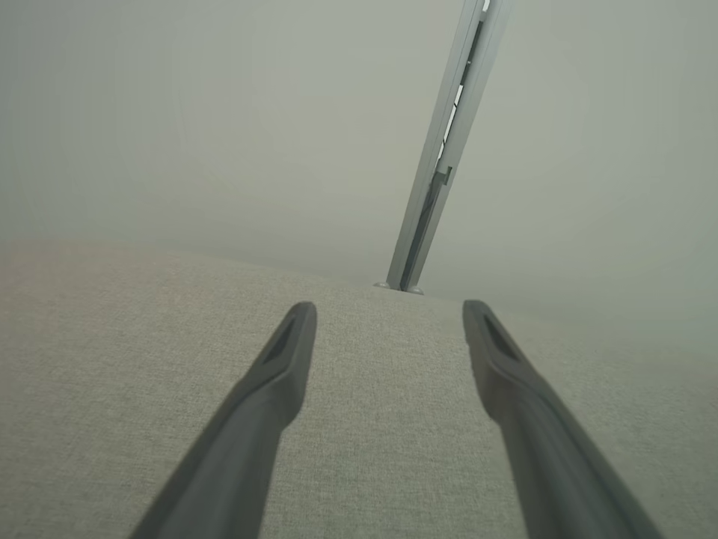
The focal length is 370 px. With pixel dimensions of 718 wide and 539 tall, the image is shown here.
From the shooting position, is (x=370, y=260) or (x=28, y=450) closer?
(x=28, y=450)

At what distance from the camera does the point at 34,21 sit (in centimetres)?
60.0

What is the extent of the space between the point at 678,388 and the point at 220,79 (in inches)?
31.36

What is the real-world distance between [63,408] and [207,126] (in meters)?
0.554

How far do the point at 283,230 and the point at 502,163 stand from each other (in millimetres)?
444

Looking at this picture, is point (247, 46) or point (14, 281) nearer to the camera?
point (14, 281)

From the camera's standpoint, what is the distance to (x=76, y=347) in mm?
277

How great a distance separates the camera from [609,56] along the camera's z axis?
1.972 feet

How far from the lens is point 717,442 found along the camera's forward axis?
0.311 meters

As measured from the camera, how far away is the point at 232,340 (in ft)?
1.032

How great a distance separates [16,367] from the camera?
0.827ft

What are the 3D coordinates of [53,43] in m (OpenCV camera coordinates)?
(-0.482, -0.358, 0.615)

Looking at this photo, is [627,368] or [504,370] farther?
[627,368]

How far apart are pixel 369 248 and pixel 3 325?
0.561 metres

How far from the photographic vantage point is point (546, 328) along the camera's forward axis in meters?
0.474

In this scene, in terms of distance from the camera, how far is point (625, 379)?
1.245 ft

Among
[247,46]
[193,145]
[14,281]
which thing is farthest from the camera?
[193,145]

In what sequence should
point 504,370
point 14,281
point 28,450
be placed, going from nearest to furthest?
point 504,370
point 28,450
point 14,281

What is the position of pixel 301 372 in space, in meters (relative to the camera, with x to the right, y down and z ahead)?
(-0.013, 0.024, 0.086)

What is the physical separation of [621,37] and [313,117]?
54.6 cm

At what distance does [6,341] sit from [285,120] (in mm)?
511

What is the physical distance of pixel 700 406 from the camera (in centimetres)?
36.5

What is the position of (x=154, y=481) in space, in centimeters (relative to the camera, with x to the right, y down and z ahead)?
(-10.9, 11.3, 19.8)
